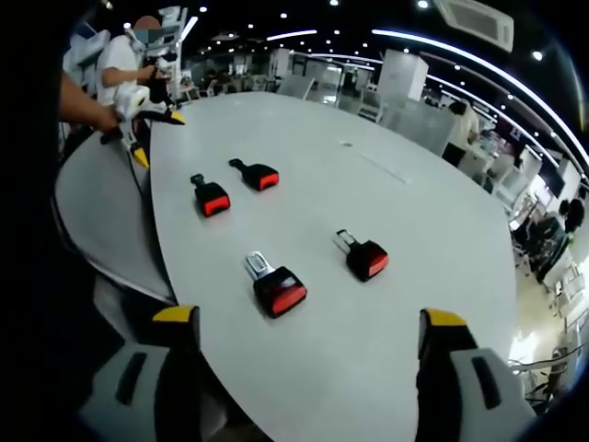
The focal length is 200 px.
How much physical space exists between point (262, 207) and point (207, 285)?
6.53 inches

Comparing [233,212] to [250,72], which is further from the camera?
[250,72]

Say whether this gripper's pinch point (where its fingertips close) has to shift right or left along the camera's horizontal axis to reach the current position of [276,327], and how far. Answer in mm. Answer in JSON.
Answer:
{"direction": "left", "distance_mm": 30}

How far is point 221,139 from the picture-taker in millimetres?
552

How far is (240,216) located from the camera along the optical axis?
0.31 m

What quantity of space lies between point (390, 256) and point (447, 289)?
12.6 centimetres

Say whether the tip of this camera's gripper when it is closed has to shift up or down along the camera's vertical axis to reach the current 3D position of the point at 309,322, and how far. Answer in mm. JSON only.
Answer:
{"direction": "down", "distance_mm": 49}

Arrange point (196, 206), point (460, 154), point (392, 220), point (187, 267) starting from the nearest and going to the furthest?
point (187, 267) < point (196, 206) < point (392, 220) < point (460, 154)

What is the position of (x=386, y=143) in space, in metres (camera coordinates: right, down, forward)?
(0.377, -0.361, 0.744)

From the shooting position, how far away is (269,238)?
28.3 centimetres

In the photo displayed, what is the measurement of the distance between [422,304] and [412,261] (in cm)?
8.0

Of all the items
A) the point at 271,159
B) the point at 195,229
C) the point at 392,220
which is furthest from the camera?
the point at 271,159

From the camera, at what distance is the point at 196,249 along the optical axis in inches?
9.86

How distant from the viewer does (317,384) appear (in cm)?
14.9

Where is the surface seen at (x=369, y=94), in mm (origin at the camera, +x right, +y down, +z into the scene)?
(1300, -2459, 2888)

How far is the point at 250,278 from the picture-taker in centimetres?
23.3

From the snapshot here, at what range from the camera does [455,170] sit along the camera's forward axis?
732 mm

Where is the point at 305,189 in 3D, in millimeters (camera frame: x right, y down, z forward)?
(9, -72, 386)

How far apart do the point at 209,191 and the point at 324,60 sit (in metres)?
5.81

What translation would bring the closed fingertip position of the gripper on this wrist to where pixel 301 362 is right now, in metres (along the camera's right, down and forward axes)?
(-0.003, 0.081, 0.041)

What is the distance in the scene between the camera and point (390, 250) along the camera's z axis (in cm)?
29.6

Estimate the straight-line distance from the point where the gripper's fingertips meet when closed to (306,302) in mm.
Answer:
99

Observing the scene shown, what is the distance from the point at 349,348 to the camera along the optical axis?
0.18 m

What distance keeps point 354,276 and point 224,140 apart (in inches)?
21.75

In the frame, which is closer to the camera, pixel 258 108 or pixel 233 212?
pixel 233 212

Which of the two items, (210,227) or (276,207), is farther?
(276,207)

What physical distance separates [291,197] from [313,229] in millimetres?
88
